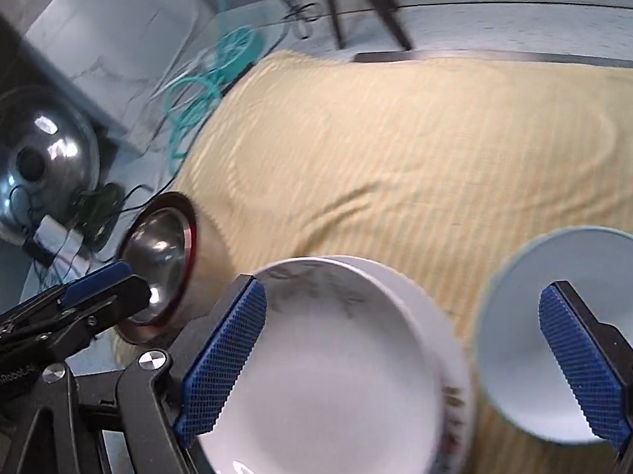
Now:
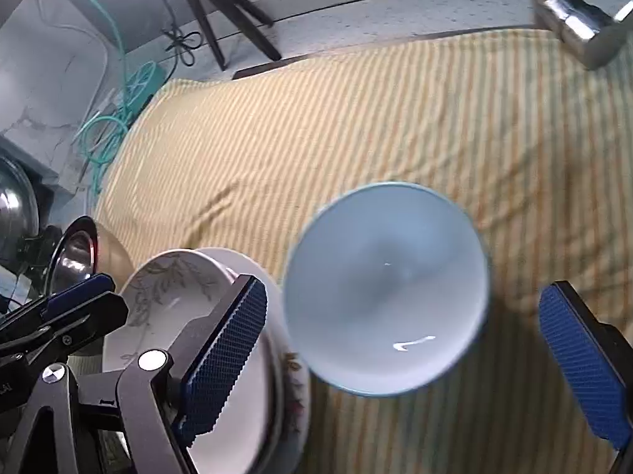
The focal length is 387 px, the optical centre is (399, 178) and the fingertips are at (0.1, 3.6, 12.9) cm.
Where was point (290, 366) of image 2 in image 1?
[450, 402]
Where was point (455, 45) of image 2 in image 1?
[622, 78]
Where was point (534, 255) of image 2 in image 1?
out of view
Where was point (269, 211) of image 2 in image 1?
[421, 223]
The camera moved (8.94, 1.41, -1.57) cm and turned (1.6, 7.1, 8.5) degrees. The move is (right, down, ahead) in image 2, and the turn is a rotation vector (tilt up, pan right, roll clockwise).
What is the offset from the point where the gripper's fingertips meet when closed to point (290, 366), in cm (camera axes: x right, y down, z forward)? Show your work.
Same point in image 1: (450, 402)
Lens distortion: too large to triangulate
Depth by eye ≈ 20.3 cm
Right of the camera ≈ -6.4 cm
Down from the camera ≈ 11.2 cm
From the fingertips = (right, down, depth) − fingertips = (-6.4, 11.2, 20.3) − (0.1, 3.6, 12.9) = (-6.5, 7.6, 7.4) cm
Between the fingers? no
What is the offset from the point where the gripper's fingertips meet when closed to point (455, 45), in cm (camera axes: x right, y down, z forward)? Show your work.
Same point in image 1: (622, 78)
Lens distortion: too large to triangulate
Depth by eye ≈ 31.7 cm
Right of the camera ≈ 4.9 cm
Down from the camera ≈ -11.5 cm
From the fingertips = (right, down, depth) − fingertips = (4.9, -11.5, 31.7) − (0.1, 3.6, 12.9) = (4.8, -15.1, 18.8) cm
Between the fingers? no
